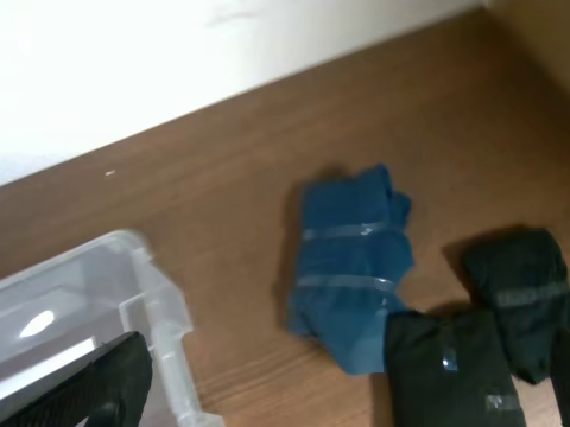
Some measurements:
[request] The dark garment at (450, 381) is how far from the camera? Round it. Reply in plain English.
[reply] The dark garment at (450, 381) sits about 39 cm away.
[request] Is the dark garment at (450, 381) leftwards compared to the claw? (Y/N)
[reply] N
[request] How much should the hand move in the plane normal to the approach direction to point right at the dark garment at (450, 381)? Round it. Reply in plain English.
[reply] The sideways and vertical offset from the gripper's axis to the dark garment at (450, 381) is 12 cm right and 25 cm down.
